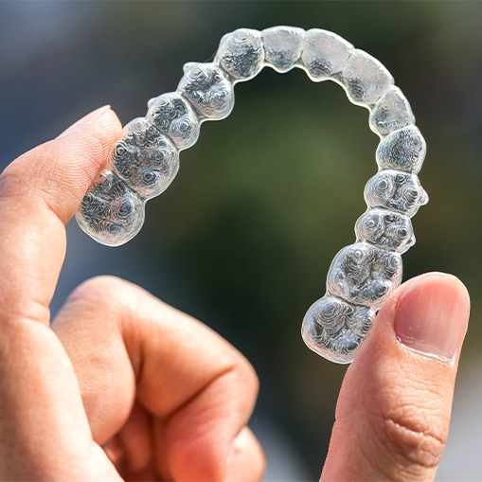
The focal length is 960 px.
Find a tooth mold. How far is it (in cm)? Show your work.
Pixel: (215, 103)
Edge pixels: (150, 106), (411, 228)
Apparent span = √((411 − 150)² + (228 − 106)²) = 288 px
True span ≈ 5.3 cm
Depth = focal length × true span / apparent span = 960 × 5.3 / 288 = 17.7 cm
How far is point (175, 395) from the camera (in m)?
0.215
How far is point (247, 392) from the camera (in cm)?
22.2
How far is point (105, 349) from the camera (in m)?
0.204
